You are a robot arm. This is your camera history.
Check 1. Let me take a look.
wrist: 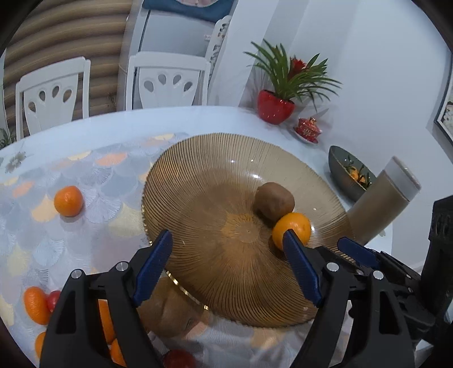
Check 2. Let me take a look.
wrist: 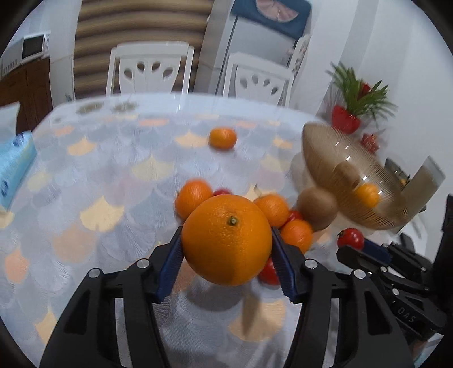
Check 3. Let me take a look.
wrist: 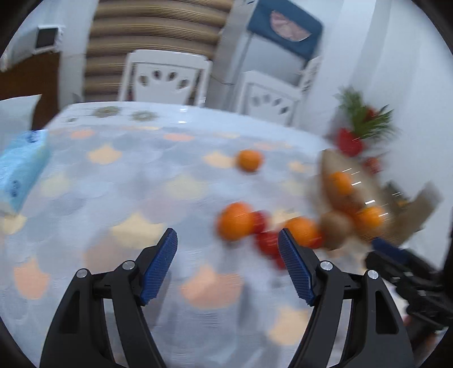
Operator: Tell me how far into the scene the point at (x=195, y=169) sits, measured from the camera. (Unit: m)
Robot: 0.260
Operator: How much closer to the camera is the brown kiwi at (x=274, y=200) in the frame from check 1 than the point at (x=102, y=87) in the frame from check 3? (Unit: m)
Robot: 0.932
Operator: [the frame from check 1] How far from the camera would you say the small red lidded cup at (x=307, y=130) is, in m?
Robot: 0.578
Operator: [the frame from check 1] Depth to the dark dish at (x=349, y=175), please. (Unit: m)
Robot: 0.363
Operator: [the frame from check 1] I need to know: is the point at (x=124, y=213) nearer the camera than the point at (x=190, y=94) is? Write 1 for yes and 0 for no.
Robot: 1
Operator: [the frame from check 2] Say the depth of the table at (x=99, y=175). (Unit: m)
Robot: 0.184
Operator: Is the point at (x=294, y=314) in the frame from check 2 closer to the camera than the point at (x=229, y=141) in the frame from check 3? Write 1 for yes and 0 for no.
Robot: 1
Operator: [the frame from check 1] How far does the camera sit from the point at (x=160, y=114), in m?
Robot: 0.447
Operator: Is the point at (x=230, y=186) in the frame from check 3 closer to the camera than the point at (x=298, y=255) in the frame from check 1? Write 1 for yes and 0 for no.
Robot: 0
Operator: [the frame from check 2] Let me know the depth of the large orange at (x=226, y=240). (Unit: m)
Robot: 0.085
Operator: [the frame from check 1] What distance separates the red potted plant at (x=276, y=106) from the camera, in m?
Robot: 0.585
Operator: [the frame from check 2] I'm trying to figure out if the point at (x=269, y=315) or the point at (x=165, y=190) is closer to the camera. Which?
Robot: point at (x=269, y=315)
